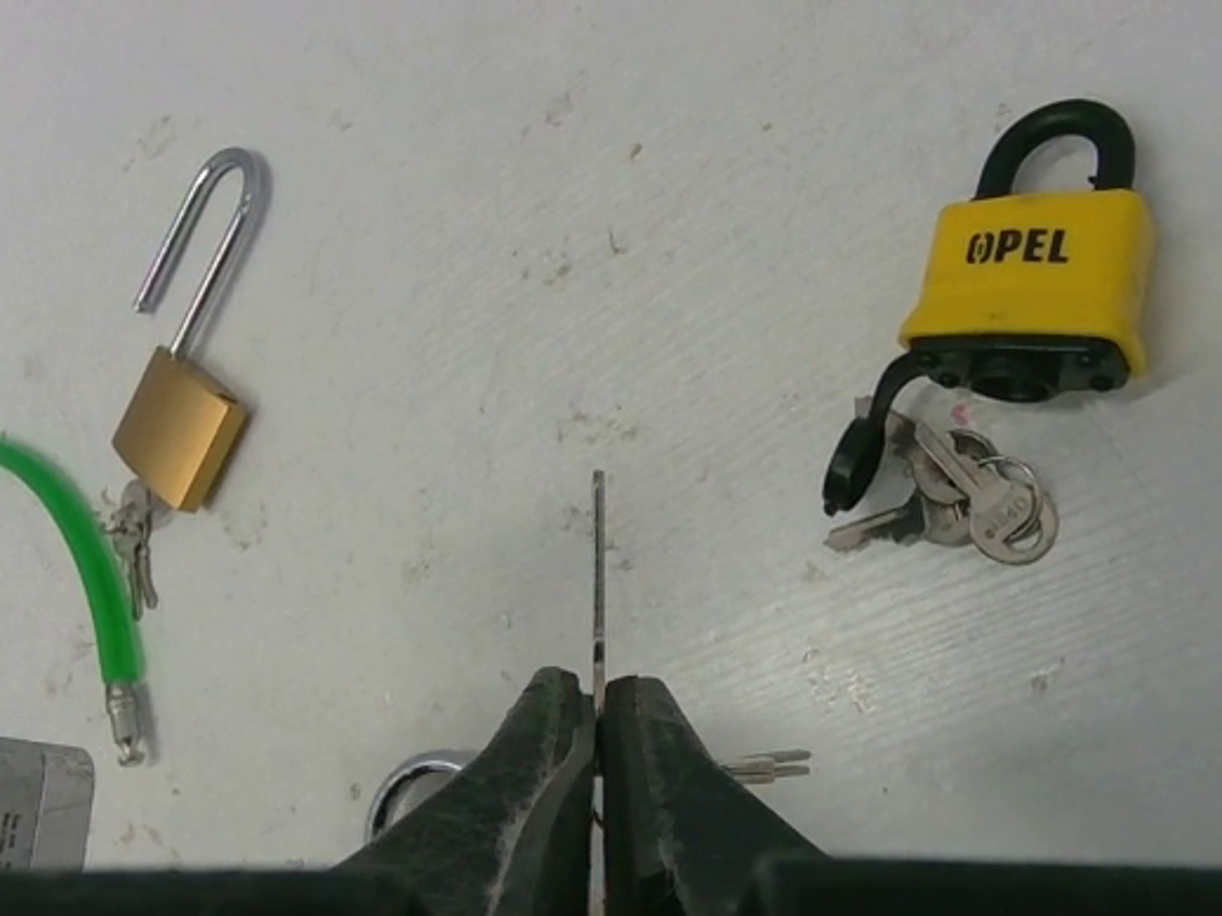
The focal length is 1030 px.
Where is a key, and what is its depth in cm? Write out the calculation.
Position in the image: (898, 523)
Opposite edges: (838, 550), (927, 512)
Span in pixels = sqrt((927 - 838)^2 + (550 - 512)^2) = 97 px
Physical span ≈ 2.3 cm
Depth = focal length * physical span / span in pixels = 1030 * 2.3 / 97 = 24.4 cm
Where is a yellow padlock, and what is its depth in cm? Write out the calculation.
Position in the image: (1023, 335)
Opposite edges: (923, 289), (1127, 380)
Span in pixels = sqrt((1127 - 923)^2 + (380 - 289)^2) = 223 px
Physical span ≈ 4.7 cm
Depth = focal length * physical span / span in pixels = 1030 * 4.7 / 223 = 21.7 cm
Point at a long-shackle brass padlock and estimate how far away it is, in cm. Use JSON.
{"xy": [184, 422], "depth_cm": 38.2}
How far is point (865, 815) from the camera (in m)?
0.248
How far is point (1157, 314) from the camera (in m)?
0.227
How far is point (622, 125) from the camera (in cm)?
30.9
